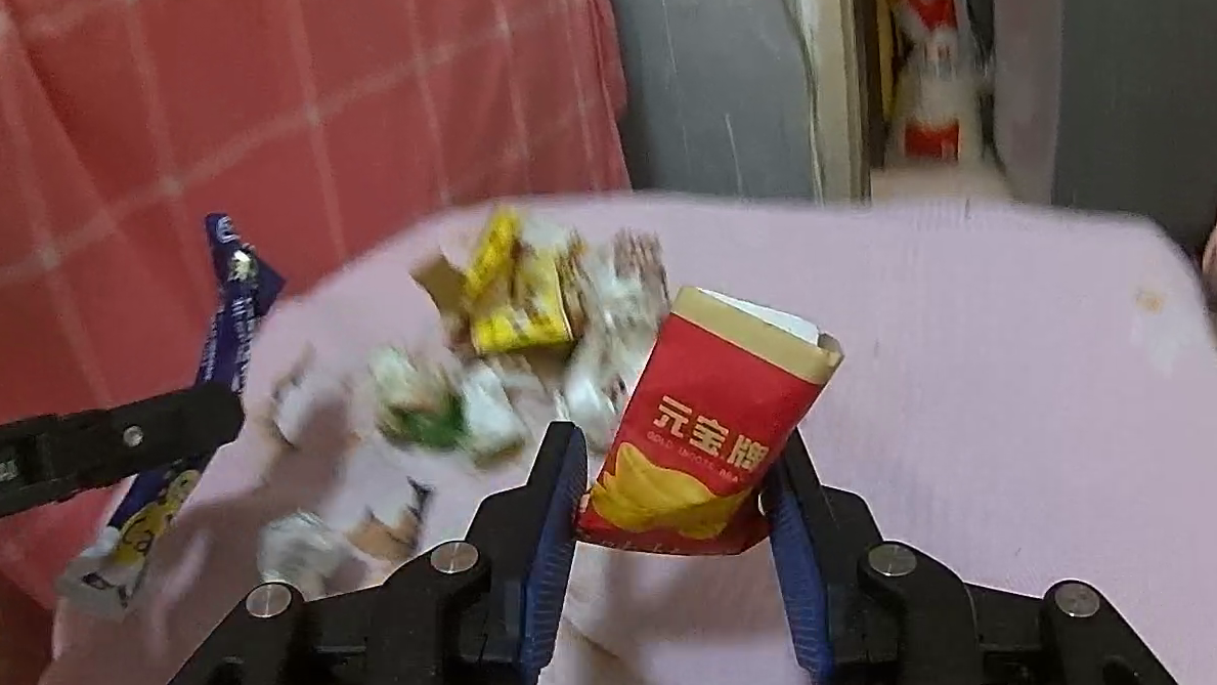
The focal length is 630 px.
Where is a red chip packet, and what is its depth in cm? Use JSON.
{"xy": [734, 372], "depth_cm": 8.9}
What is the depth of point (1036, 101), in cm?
101.4
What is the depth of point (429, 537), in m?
0.169
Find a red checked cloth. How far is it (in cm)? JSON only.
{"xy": [331, 62], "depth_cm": 33.6}
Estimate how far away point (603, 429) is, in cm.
18.7
